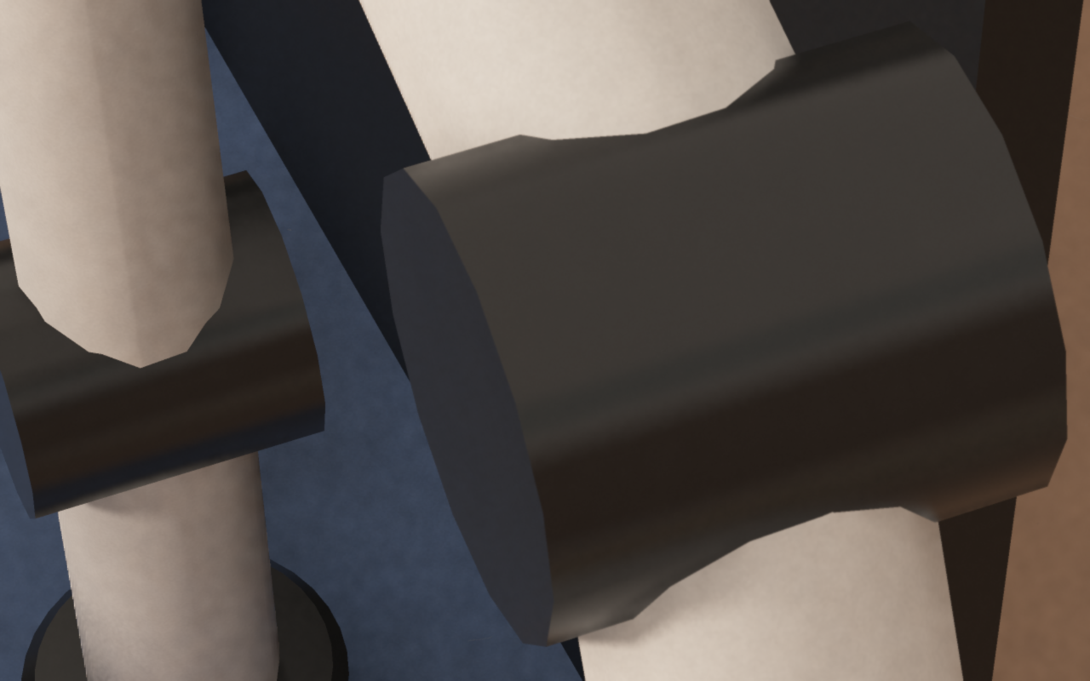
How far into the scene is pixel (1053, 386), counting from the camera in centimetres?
52.3 cm.
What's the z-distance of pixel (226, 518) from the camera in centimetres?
99.2 cm.
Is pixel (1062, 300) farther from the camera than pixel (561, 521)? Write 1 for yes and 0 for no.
1
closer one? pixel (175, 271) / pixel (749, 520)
Pixel (749, 520).
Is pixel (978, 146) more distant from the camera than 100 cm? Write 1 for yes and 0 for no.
0
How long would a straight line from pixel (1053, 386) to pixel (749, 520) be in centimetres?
4.3 cm.
